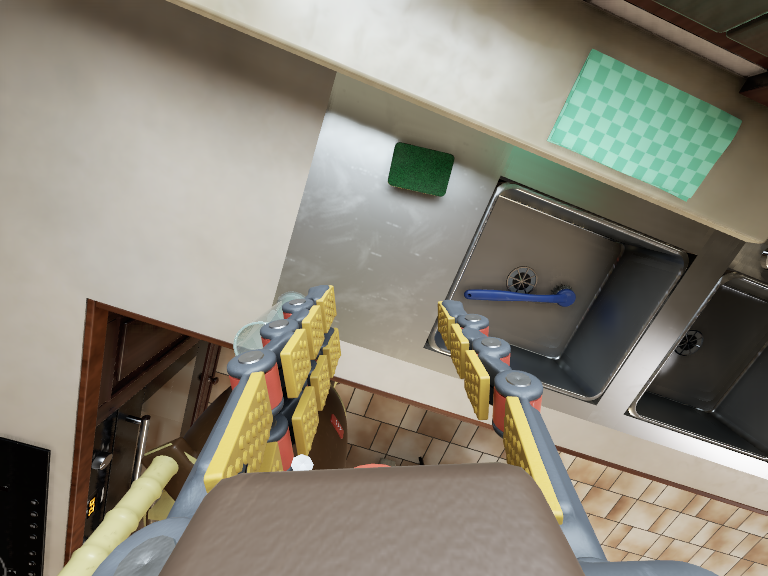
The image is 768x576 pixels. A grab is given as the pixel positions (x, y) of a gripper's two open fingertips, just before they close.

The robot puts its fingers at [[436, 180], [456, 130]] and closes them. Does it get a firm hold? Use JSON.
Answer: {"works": false, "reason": "finger_hits_object"}

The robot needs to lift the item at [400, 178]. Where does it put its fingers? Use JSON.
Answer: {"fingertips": [[413, 197], [425, 142]]}

